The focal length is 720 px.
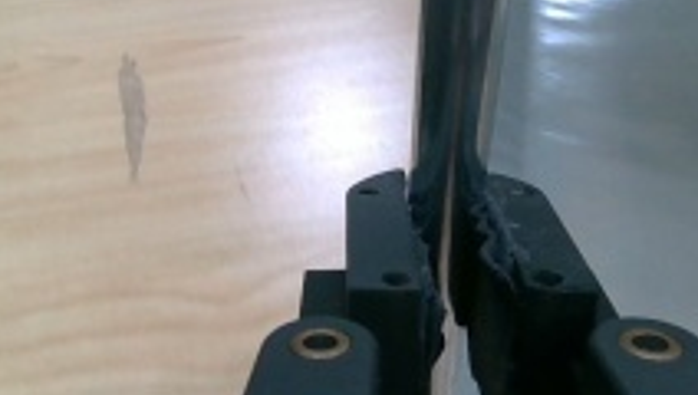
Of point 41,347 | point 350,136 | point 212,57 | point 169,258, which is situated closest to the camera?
point 41,347

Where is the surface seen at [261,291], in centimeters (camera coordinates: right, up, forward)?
(-2.6, -2.8, 21.2)

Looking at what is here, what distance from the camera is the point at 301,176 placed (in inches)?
10.03

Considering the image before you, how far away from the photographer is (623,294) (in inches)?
8.33

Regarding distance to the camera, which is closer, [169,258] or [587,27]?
[169,258]

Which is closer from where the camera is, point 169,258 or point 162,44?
point 169,258

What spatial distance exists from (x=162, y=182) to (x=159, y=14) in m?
0.136

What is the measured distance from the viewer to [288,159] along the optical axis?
0.859ft

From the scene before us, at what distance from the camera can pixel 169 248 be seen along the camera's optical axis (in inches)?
8.87

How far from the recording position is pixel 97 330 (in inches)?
7.84

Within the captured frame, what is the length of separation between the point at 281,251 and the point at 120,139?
0.088 m

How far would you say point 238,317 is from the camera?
0.667 ft

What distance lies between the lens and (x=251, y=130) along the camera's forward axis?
27.7cm

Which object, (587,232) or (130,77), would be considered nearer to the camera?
(587,232)

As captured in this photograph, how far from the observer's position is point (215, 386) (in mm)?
185

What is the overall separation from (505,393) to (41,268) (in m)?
0.176

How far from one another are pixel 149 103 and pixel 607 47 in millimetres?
205

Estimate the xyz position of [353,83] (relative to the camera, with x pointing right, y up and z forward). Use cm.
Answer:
(0.2, 4.8, 30.5)

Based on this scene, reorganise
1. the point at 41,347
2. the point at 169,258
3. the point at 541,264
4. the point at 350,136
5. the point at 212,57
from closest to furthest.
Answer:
the point at 541,264 → the point at 41,347 → the point at 169,258 → the point at 350,136 → the point at 212,57

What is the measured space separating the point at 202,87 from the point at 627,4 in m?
0.220

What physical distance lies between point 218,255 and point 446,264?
13.6cm

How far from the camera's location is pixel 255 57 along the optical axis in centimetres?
32.1

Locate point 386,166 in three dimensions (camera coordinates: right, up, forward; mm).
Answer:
(14, 11, 260)
